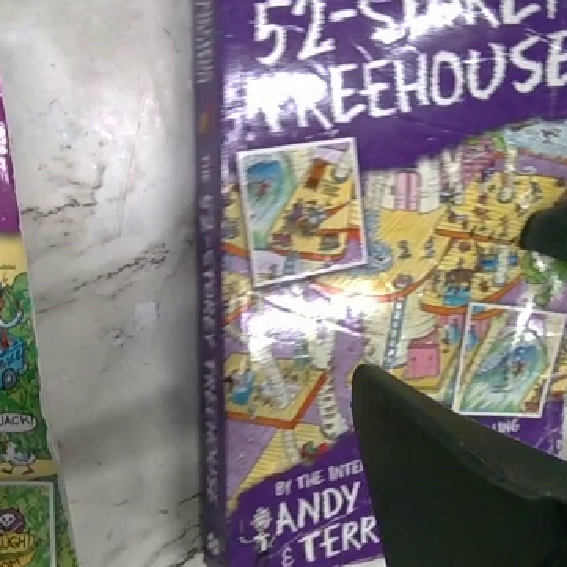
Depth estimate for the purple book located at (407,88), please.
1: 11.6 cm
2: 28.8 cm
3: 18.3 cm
3
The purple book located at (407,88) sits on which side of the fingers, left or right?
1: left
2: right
2
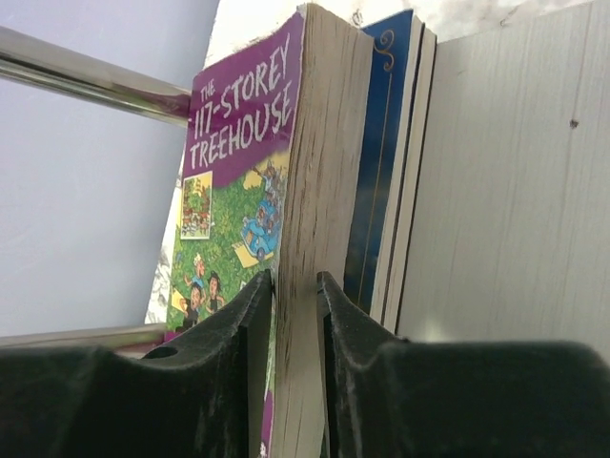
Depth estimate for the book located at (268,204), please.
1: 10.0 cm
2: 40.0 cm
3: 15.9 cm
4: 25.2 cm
3
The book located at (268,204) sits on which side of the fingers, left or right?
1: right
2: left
2
